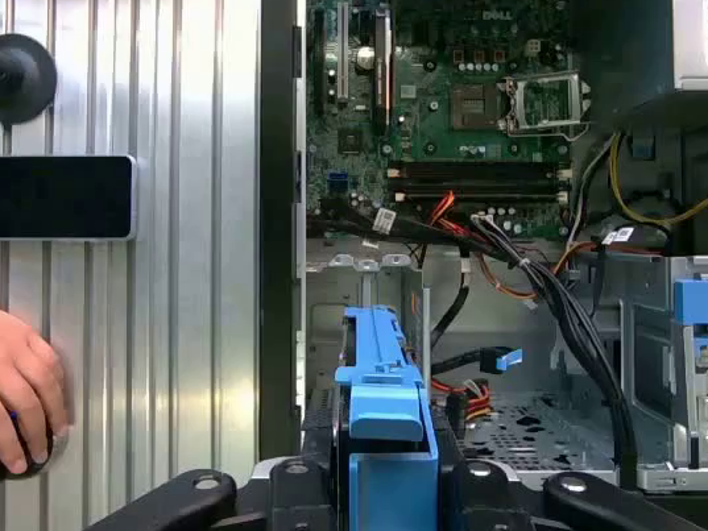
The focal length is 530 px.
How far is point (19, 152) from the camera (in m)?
0.484
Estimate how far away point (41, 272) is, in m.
0.481
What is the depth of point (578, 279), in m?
0.432
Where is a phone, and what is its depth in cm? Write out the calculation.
Location: (45, 195)
Opposite edges: (46, 156), (46, 240)
Apparent span = 240 - 156 = 84 px
True span ~ 7.7 cm
Depth = focal length * true span / apparent span = 530 * 7.7 / 84 = 48.6 cm
